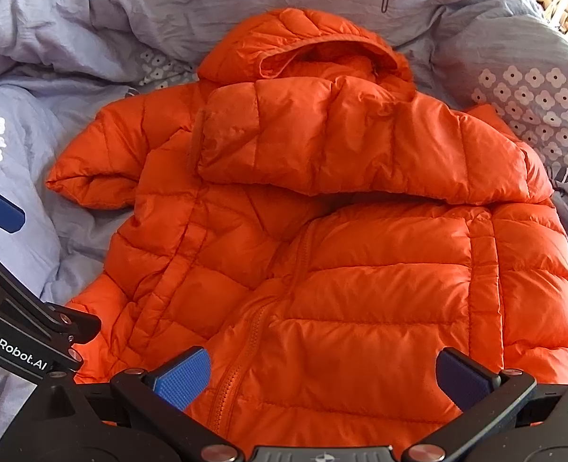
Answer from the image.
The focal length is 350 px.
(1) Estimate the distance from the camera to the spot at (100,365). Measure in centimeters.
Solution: 26.6
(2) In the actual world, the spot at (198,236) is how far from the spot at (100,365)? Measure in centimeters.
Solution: 14.7
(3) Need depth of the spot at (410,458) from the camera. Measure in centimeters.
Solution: 5.1
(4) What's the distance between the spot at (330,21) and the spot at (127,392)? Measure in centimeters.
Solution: 39.9
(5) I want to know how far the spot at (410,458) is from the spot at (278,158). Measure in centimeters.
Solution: 26.8
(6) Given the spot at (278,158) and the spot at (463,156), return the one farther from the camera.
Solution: spot at (278,158)
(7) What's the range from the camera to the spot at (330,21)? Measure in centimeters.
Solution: 35.3
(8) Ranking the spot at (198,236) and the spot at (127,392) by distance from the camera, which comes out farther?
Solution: spot at (198,236)
